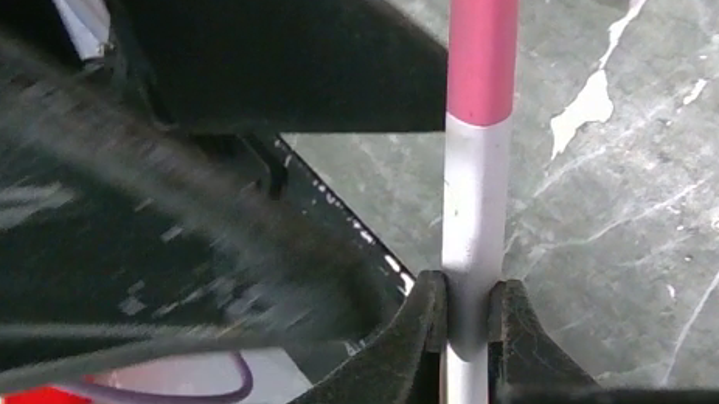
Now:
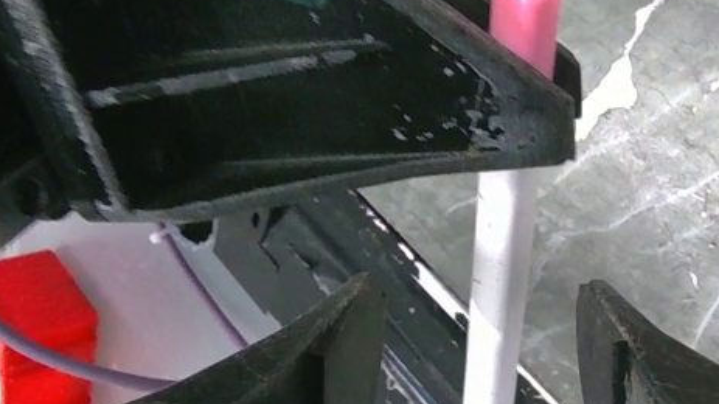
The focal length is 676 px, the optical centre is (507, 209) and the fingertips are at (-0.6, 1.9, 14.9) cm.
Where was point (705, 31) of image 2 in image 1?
[678, 45]
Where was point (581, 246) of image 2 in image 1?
[561, 258]
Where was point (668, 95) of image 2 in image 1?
[643, 109]
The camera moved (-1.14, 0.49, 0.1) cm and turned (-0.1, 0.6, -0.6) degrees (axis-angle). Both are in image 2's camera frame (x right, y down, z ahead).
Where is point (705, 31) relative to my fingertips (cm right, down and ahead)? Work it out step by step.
Same point in image 1: (678, 45)
Lens distortion: small
Without the rotation = (678, 45) rotated by (0.1, -0.6, 0.6) degrees = (672, 46)
Shift in x = 672 - 705 = -33 px
Pixels from centre = 672 - 507 = 165 px
Depth = (focal length * move right - pixels from centre * move ahead) / shift = (676 * (-1.14) - 165 * 0.1) / (-33) = (-770.64 - 16.5) / (-33) = -787.14 / (-33) = 23.9 cm
Right of the camera = (x - centre x) * depth / focal length = (705 - 507) * 23.9 / 676 = 7.0 cm
Down from the camera = (y - centre y) * depth / focal length = (31 - 209) * 23.9 / 676 = -6.3 cm
From the fingertips = (right, down, depth) - fingertips = (7.0, -6.3, 23.9) - (-0.6, 1.9, 14.9) = (7.6, -8.2, 9.0) cm
Between the fingers? no
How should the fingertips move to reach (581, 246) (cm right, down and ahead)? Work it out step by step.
Same point in image 1: (561, 258)
Lens distortion: small
Without the rotation = (561, 258) rotated by (0.1, -0.6, 0.6) degrees = (553, 257)
Shift in x = 553 - 581 = -28 px
Pixels from centre = 553 - 507 = 46 px
Depth = (focal length * move right - pixels from centre * move ahead) / shift = (676 * (-1.14) - 46 * 0.1) / (-28) = (-770.64 - 4.6) / (-28) = -775.24 / (-28) = 27.7 cm
Right of the camera = (x - centre x) * depth / focal length = (581 - 507) * 27.7 / 676 = 3.0 cm
Down from the camera = (y - centre y) * depth / focal length = (246 - 209) * 27.7 / 676 = 1.5 cm
From the fingertips = (right, down, depth) - fingertips = (3.0, 1.5, 27.7) - (-0.6, 1.9, 14.9) = (3.6, -0.4, 12.8) cm
Between the fingers? no
